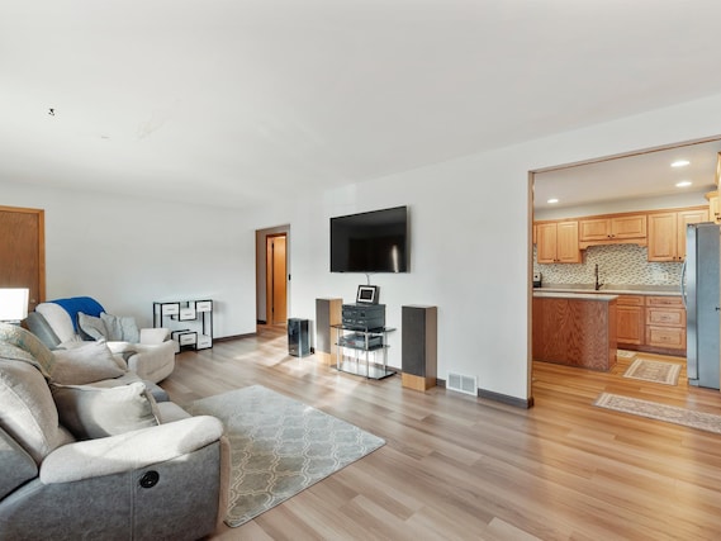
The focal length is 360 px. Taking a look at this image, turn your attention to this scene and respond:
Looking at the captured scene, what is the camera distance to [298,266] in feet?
18.5

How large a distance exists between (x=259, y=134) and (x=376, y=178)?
1.87 m

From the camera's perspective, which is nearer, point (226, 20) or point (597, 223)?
point (226, 20)

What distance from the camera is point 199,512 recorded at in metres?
1.61

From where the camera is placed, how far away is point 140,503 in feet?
4.80

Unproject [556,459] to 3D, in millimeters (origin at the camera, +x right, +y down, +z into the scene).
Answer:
(1307, 1258, 2434)

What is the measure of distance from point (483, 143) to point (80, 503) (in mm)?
3609

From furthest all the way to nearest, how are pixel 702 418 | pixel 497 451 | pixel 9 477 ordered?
pixel 702 418 → pixel 497 451 → pixel 9 477

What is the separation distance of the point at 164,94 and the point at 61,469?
212 centimetres

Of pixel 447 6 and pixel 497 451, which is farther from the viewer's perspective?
pixel 497 451

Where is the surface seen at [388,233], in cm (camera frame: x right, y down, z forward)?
(33, -44, 430)

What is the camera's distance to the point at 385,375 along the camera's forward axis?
14.0ft

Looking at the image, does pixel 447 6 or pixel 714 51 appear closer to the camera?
pixel 447 6

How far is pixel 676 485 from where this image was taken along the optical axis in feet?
7.03

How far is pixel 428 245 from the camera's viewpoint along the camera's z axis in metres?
4.08

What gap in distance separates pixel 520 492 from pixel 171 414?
209cm

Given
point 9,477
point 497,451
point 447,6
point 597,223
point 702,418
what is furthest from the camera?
point 597,223

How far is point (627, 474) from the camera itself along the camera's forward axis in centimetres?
226

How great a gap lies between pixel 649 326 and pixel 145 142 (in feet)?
22.0

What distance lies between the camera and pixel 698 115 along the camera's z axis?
2.50m

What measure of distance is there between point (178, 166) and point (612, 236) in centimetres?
625

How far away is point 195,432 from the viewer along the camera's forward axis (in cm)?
160

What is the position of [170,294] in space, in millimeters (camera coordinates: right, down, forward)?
(-3047, 386, 5743)
